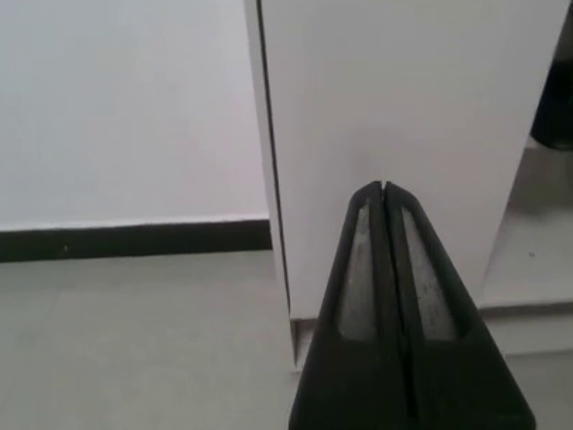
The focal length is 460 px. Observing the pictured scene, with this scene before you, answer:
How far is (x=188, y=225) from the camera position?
0.79m

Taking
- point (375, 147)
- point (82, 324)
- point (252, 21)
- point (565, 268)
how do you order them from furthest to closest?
point (82, 324) > point (565, 268) > point (375, 147) > point (252, 21)

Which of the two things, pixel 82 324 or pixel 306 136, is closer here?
pixel 306 136

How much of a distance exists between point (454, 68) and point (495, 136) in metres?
0.08

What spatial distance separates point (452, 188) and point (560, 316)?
39.0 cm

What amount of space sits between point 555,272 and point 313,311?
339 mm

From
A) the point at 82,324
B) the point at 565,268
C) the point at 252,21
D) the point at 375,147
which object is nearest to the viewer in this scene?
the point at 252,21

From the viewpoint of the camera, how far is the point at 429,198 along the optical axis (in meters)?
0.45

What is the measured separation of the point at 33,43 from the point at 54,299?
0.39 meters

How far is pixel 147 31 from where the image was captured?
599 mm

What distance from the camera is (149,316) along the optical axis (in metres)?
0.75

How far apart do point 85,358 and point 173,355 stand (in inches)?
4.97

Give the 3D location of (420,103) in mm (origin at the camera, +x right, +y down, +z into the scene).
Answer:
(112, -93, 377)

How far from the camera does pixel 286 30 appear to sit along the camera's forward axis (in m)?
0.34

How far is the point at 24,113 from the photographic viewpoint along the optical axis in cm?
67.8

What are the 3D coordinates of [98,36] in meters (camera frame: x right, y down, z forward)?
(-0.228, -0.220, 0.605)

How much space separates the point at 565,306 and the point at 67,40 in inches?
30.99

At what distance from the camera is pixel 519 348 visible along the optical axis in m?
0.64

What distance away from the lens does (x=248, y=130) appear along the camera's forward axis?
0.68 m

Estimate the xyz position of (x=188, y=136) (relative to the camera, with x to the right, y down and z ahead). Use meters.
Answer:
(-0.137, -0.113, 0.693)

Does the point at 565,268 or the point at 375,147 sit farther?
the point at 565,268

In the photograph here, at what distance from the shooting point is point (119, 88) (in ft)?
2.13

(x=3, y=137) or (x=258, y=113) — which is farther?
(x=3, y=137)
